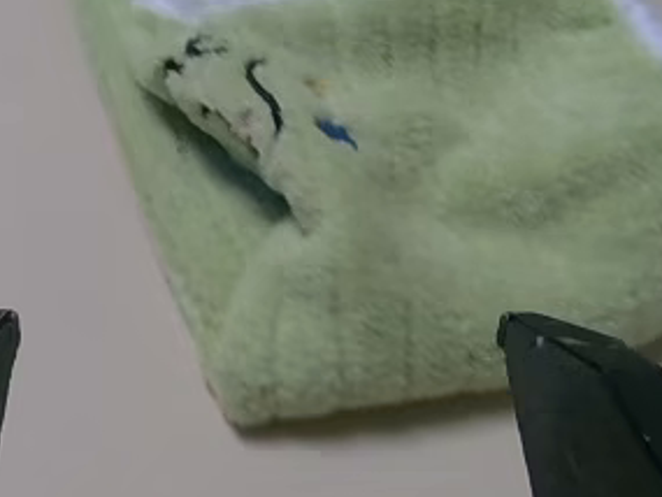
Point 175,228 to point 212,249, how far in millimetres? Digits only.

12

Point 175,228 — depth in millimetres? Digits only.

219

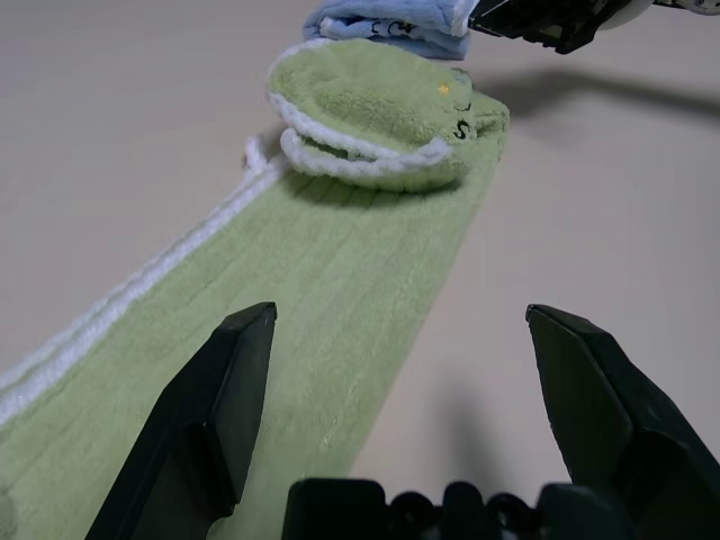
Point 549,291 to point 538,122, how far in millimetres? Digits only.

190

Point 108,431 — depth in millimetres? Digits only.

157

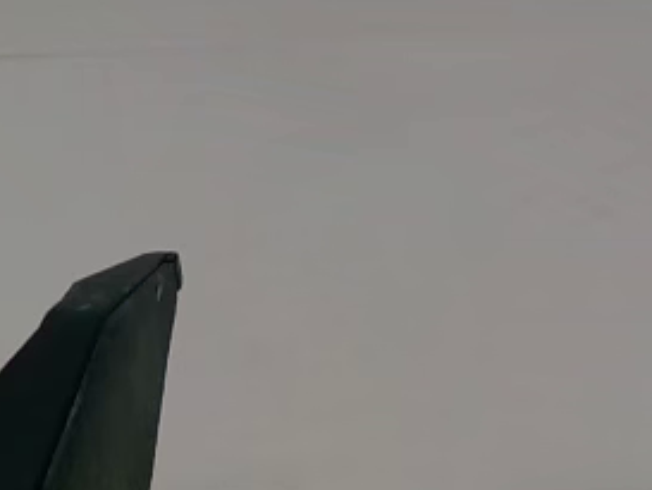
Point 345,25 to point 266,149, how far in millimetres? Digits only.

108

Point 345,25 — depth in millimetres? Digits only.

401

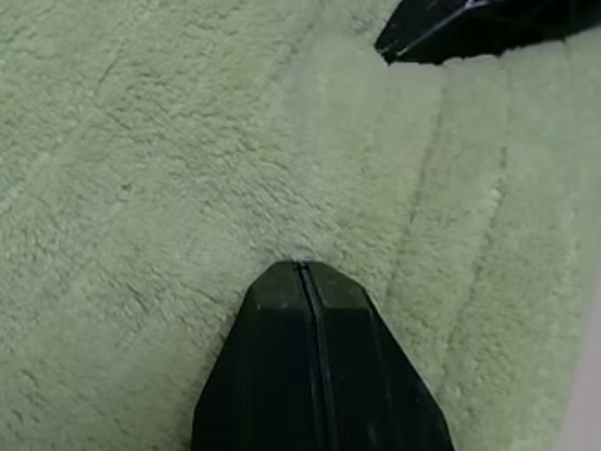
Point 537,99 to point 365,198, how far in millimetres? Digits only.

69

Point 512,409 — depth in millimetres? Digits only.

164

